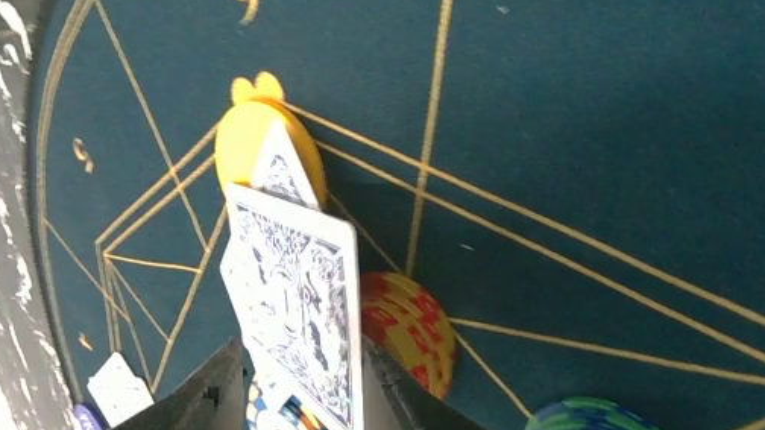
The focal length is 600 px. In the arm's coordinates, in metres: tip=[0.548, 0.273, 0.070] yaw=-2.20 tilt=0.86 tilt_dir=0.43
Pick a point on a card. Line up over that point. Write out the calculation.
Card: pixel (301, 335)
Where the gripper would land: (333, 342)
Offset right in the image ≈ -0.016 m
Offset up in the image ≈ -0.007 m
Image right, in the arm's axes = (cos(yaw), sin(yaw)) = (cos(-2.20), sin(-2.20)) = (-0.589, -0.808)
Image up, in the arm's axes = (-sin(yaw), cos(yaw)) = (0.808, -0.589)
Move = offset right * image right + offset up * image up = -0.016 * (-0.589, -0.808) + (-0.007) * (0.808, -0.589) = (0.004, 0.017) m
New position = tip + move = (0.548, 0.273) + (0.004, 0.017) = (0.552, 0.290) m
Distance to move = sqrt(0.004^2 + 0.017^2) = 0.017 m
Lined up before the move (within 0.02 m)? 0.017 < 0.02, so yes
